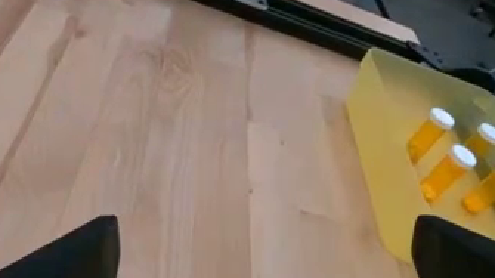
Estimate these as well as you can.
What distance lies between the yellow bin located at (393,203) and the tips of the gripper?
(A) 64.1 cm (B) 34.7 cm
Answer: (B) 34.7 cm
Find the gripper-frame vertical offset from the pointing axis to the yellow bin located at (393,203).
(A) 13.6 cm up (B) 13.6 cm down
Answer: (B) 13.6 cm down
